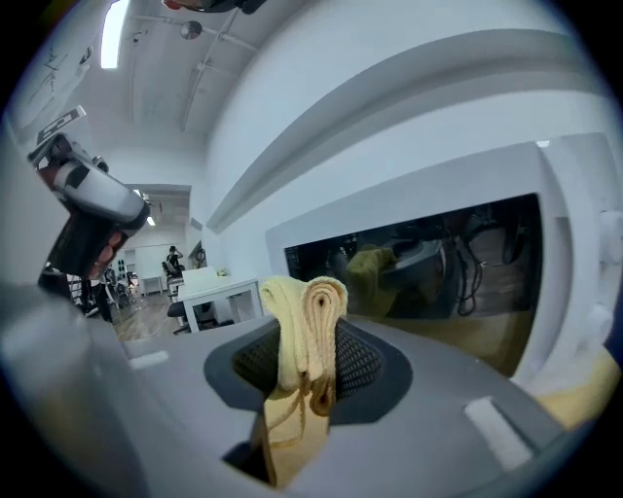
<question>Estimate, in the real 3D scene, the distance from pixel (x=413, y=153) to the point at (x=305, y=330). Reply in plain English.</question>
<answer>roughly 0.602 m</answer>
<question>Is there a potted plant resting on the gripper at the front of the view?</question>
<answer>No.</answer>
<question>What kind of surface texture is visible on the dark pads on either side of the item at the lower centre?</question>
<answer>A fine mesh or grid-like texture.</answer>
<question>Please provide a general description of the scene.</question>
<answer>A wide-angle view shows a gripper holding folded yellow fabric in front of a white-framed appliance or panel with a dark, reflective front. To the left, part of a robotic device is visible, and beyond it an opening leads to a room with a white table and other furnishings. The walls are white and a bright light strip is mounted overhead.</answer>
